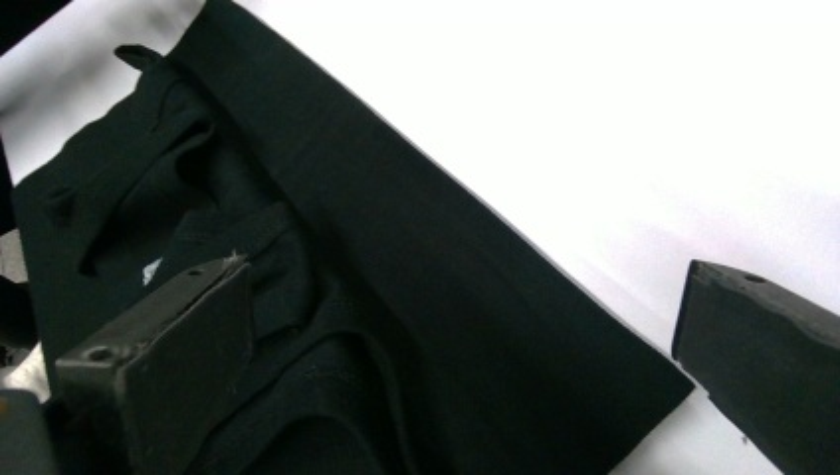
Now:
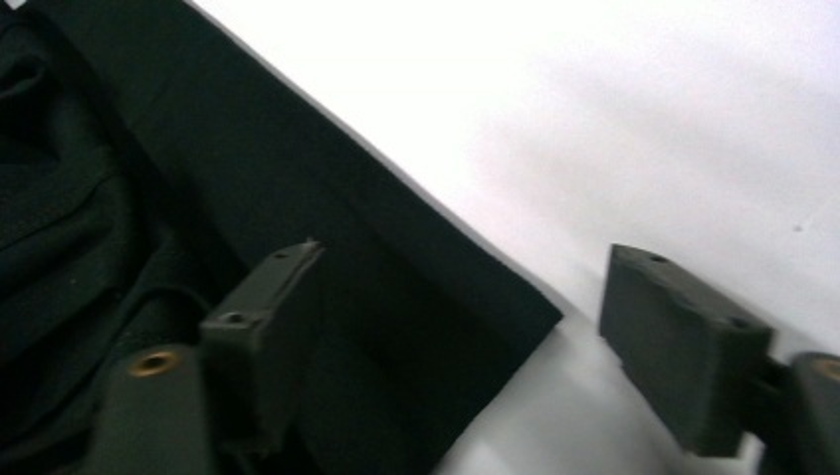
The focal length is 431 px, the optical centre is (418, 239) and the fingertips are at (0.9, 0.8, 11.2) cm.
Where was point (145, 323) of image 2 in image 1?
[328, 359]
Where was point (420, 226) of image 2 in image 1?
[561, 296]
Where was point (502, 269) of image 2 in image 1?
[636, 340]
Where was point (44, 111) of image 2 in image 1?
[210, 161]
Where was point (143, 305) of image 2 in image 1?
[321, 343]
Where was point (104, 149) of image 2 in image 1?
[282, 205]
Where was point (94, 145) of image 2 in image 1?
[271, 200]
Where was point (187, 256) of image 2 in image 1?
[354, 303]
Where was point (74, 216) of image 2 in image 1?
[257, 259]
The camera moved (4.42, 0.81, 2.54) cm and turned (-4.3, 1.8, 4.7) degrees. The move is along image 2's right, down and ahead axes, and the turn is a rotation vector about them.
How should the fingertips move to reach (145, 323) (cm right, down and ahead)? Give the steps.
Same point in image 1: (328, 359)
Lens distortion: small
With the camera's turn undone = (328, 359) rotated by (4.3, -1.8, -4.7) degrees = (324, 333)
Parallax in x = 324 - 145 = 179 px
Pixels from centre = 324 - 418 = -94 px
Depth = (focal length · move right - pixels from centre · move ahead) / parallax = (431 · 4.42 - (-94) · 2.54) / 179 = (1905.02 - (-238.76)) / 179 = 2143.78 / 179 = 12.0 cm
Right of the camera = (x - centre x) · depth / focal length = (145 - 418) · 12.0 / 431 = -7.6 cm
Down from the camera = (y - centre y) · depth / focal length = (323 - 239) · 12.0 / 431 = 2.3 cm
Offset = (right, down, depth) - fingertips = (-7.6, 2.3, 12.0) - (0.9, 0.8, 11.2) = (-8.5, 1.5, 0.8) cm
Between the fingers? no
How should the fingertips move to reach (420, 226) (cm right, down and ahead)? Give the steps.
Same point in image 1: (561, 296)
Lens distortion: small
With the camera's turn undone = (561, 296) rotated by (4.3, -1.8, -4.7) degrees = (548, 252)
Parallax in x = 548 - 420 = 128 px
Pixels from centre = 548 - 418 = 130 px
Depth = (focal length · move right - pixels from centre · move ahead) / parallax = (431 · 4.42 - 130 · 2.54) / 128 = (1905.02 - 330.2) / 128 = 1574.82 / 128 = 12.3 cm
Right of the camera = (x - centre x) · depth / focal length = (420 - 418) · 12.3 / 431 = 0.1 cm
Down from the camera = (y - centre y) · depth / focal length = (226 - 239) · 12.3 / 431 = -0.4 cm
Offset = (right, down, depth) - fingertips = (0.1, -0.4, 12.3) - (0.9, 0.8, 11.2) = (-0.8, -1.2, 1.1) cm
Between the fingers? maybe
